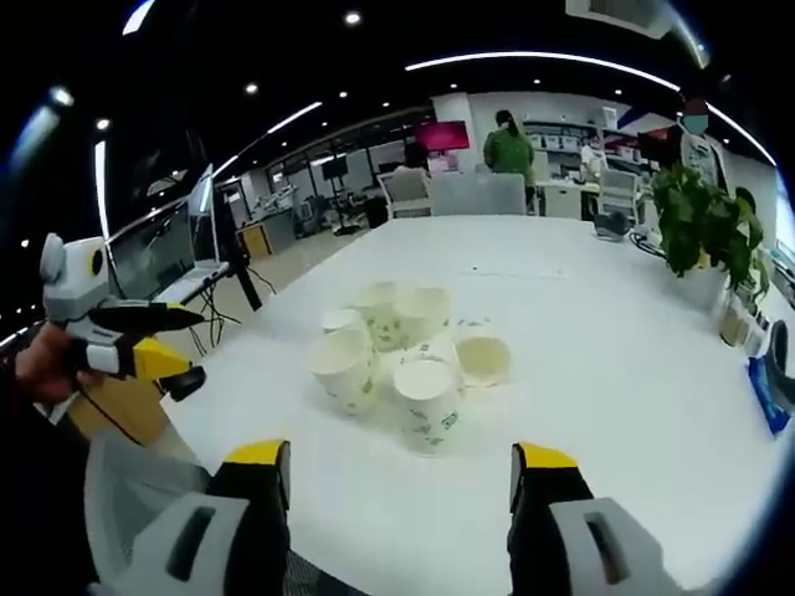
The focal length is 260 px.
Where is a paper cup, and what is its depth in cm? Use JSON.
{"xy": [340, 360], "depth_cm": 26.7}
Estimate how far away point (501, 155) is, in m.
1.901
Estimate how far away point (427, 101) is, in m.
3.763
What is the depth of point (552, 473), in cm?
6.8
